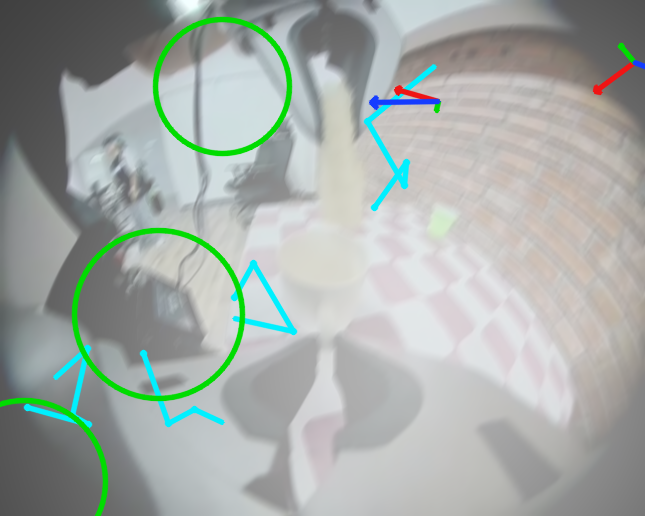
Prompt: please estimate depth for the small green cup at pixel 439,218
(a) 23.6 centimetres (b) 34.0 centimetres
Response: b

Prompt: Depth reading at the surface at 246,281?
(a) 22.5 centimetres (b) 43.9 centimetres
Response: a

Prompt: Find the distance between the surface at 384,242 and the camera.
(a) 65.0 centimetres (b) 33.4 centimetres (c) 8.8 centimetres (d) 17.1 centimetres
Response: b

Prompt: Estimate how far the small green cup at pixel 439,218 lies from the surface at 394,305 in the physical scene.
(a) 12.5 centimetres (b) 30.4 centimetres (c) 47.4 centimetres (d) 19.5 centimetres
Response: b

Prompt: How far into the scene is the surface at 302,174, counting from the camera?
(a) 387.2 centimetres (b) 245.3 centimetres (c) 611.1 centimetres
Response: b

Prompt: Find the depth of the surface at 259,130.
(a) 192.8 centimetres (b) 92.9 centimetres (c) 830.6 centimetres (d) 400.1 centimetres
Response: a

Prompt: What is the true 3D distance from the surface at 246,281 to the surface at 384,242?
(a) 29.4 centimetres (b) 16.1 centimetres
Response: a

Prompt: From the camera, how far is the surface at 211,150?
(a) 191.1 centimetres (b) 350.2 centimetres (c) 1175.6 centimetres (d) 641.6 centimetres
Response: a

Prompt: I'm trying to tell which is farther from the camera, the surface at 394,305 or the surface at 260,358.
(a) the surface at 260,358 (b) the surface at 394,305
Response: b

